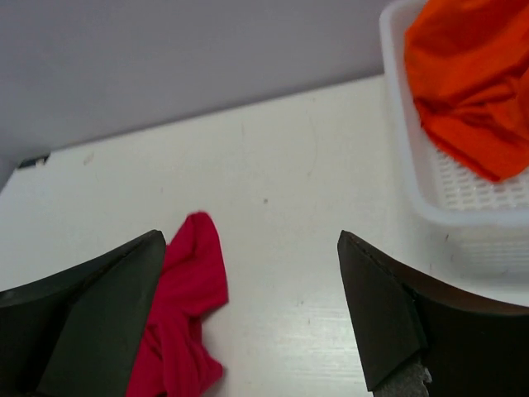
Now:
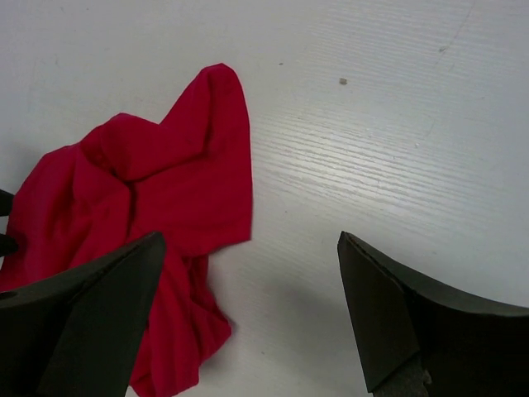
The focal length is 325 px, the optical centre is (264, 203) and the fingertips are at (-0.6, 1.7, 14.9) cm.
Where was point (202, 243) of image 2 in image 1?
[196, 308]
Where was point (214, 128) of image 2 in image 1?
[197, 243]
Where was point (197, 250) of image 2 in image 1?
[192, 310]
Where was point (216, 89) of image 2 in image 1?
[197, 223]
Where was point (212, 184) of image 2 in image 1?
[200, 273]
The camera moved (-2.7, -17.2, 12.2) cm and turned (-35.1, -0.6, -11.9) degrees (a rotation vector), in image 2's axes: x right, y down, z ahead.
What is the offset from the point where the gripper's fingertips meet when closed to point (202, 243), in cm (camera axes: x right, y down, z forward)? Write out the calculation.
Same point in image 1: (196, 308)
Lens distortion: small
With the camera's turn undone = (196, 308) rotated by (35.1, 0.6, 11.9) degrees = (200, 87)
Parallax in y = 87 - 243 = -156 px
Pixels from centre = 87 - 203 = -116 px
Depth = (focal length * move down - pixels from centre * move ahead) / parallax = (325 * (-17.2) - (-116) * 12.2) / (-156) = (-5590 - (-1415.2)) / (-156) = -4174.8 / (-156) = 26.8 cm
Right of the camera = (x - centre x) * depth / focal length = (202 - 264) * 26.8 / 325 = -5.1 cm
Down from the camera = (y - centre y) * depth / focal length = (243 - 203) * 26.8 / 325 = 3.3 cm
Offset = (right, down, depth) - fingertips = (-5.1, 3.3, 26.8) - (-0.6, 1.7, 14.9) = (-4.5, 1.6, 11.9) cm
If I closed now, would that point be between the fingertips? no
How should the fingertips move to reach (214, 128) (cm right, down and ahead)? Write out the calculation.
Same point in image 1: (197, 243)
Lens distortion: small
With the camera's turn undone = (197, 243) rotated by (35.1, 0.6, 11.9) degrees = (207, 14)
Parallax in y = 14 - 128 = -114 px
Pixels from centre = 14 - 203 = -189 px
Depth = (focal length * move down - pixels from centre * move ahead) / parallax = (325 * (-17.2) - (-189) * 12.2) / (-114) = (-5590 - (-2305.8)) / (-114) = -3284.2 / (-114) = 28.8 cm
Right of the camera = (x - centre x) * depth / focal length = (214 - 264) * 28.8 / 325 = -4.4 cm
Down from the camera = (y - centre y) * depth / focal length = (128 - 203) * 28.8 / 325 = -6.6 cm
Offset = (right, down, depth) - fingertips = (-4.4, -6.6, 28.8) - (-0.6, 1.7, 14.9) = (-3.8, -8.3, 13.9) cm
If I closed now, would that point be between the fingertips? no
